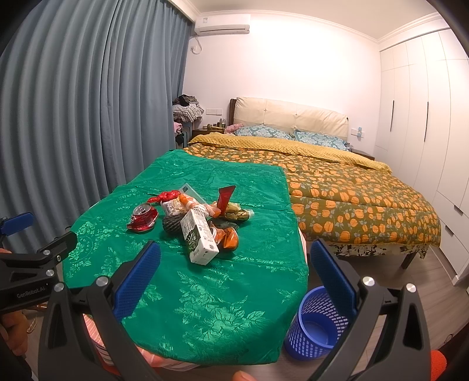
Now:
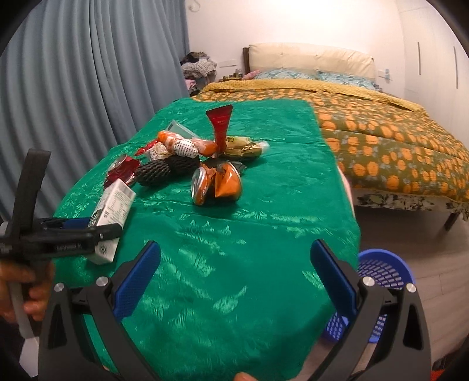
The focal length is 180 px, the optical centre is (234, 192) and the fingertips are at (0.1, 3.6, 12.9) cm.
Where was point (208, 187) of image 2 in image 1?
[219, 241]
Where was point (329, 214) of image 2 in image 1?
[291, 260]
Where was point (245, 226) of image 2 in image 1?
[242, 265]
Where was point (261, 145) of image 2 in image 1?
[249, 213]
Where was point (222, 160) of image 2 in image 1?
[223, 221]
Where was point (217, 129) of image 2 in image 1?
[223, 200]
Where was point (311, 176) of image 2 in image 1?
[281, 236]
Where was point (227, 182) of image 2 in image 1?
[231, 240]
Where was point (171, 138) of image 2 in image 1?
[191, 202]
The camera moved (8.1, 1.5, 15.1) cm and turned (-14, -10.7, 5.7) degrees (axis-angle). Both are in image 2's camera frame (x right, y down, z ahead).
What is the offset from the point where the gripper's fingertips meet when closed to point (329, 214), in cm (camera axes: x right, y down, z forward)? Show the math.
Same point in image 1: (291, 260)
Lens distortion: too large to triangulate
Estimated depth ≈ 20.4 cm
Right of the camera ≈ 12.1 cm
Down from the camera ≈ 2.8 cm
From the fingertips = (right, down, depth) − fingertips = (12.1, 2.8, 20.4) − (0.1, 3.6, 12.9) = (12.0, -0.8, 7.5) cm
Would closing now pinch that exact spot? no
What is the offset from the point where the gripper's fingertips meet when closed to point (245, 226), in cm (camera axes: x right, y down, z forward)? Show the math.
Same point in image 1: (242, 265)
Lens distortion: small
Corrected for the turn = (242, 265) rotated by (14, 10.7, -5.7) degrees = (280, 216)
Disparity in x = 280 − 245 = 35 px
Pixels from centre = 280 − 234 = 46 px
Depth = (focal length × move right − pixels from centre × move ahead) / disparity = (180 × 8.1 − 46 × 15.1) / 35 = (1458 − 694.6) / 35 = 763.4 / 35 = 21.8 cm
Right of the camera = (x − centre x) × depth / focal length = (245 − 234) × 21.8 / 180 = 1.3 cm
Down from the camera = (y − centre y) × depth / focal length = (226 − 192) × 21.8 / 180 = 4.1 cm
From the fingertips = (right, down, depth) − fingertips = (1.3, 4.1, 21.8) − (0.1, 3.6, 12.9) = (1.2, 0.5, 8.9) cm
Would closing now pinch that exact spot? no
